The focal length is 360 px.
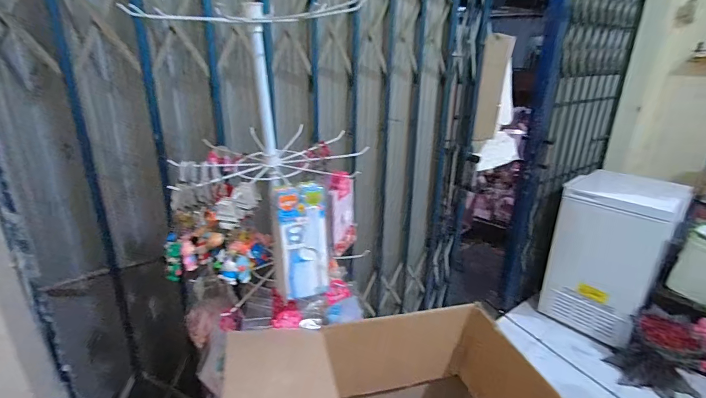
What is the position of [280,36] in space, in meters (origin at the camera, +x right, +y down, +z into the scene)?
(-0.195, -0.434, 0.939)

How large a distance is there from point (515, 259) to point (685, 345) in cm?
80.0

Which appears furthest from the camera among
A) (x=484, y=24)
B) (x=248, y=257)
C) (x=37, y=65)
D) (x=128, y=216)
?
(x=484, y=24)

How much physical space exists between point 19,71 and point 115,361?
2.347 ft

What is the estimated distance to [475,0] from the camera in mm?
1280

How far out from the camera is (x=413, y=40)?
47.57 inches

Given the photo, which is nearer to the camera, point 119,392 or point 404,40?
point 119,392

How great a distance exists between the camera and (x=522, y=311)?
2195mm

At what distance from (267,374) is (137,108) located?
730mm

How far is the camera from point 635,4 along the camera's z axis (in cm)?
203.4

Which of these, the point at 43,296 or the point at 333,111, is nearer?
the point at 43,296

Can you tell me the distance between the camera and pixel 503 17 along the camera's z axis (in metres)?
1.849

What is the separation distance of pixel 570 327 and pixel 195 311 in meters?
2.073

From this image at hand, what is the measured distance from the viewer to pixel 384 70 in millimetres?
1179

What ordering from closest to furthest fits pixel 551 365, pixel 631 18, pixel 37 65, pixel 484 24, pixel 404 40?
pixel 37 65 → pixel 404 40 → pixel 484 24 → pixel 551 365 → pixel 631 18

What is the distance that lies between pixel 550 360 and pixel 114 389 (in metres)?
1.924

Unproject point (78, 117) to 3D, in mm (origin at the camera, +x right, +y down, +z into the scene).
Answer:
(-570, -168, 728)

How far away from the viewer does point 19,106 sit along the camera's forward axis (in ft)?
2.325

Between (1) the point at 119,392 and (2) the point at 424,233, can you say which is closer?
(1) the point at 119,392

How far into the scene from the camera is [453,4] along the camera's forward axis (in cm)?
123.7

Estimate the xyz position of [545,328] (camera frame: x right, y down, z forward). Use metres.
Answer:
(1.091, 0.732, 2.058)

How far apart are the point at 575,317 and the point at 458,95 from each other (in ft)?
4.775

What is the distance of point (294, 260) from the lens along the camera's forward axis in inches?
23.38
